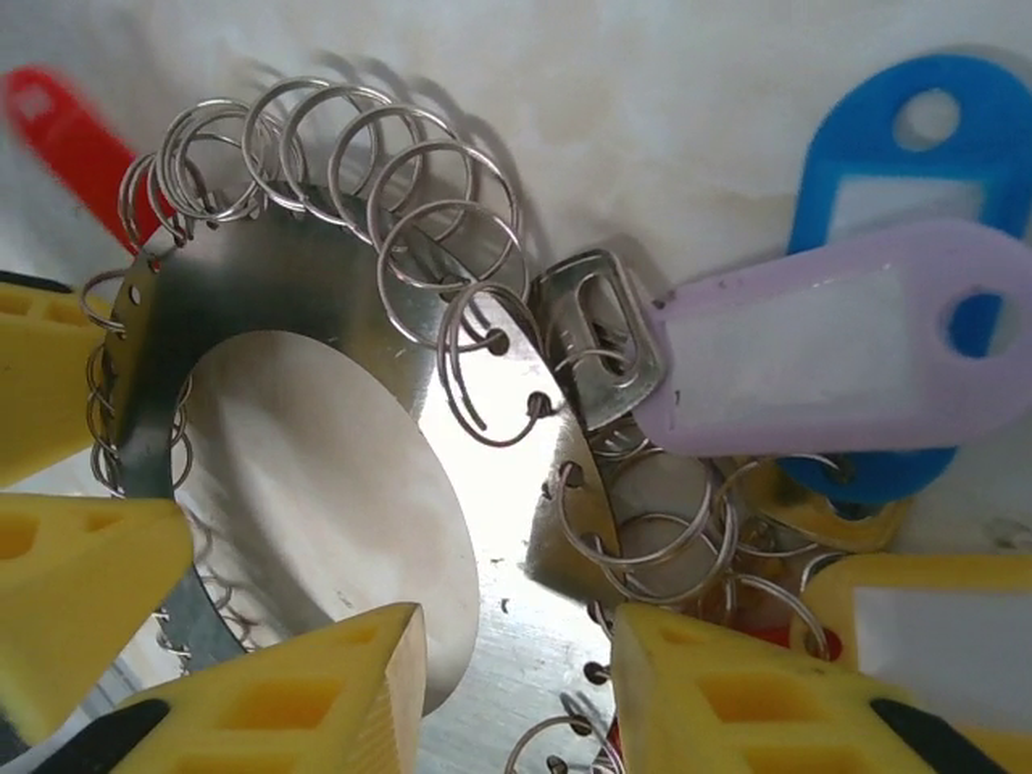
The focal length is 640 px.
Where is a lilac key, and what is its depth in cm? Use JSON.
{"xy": [823, 357], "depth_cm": 7.4}
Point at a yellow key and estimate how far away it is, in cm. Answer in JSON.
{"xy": [952, 637], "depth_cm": 7.6}
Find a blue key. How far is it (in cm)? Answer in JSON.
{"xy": [911, 145], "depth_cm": 6.9}
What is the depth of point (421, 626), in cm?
9.0
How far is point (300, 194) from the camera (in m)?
0.114
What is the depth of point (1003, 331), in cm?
6.5
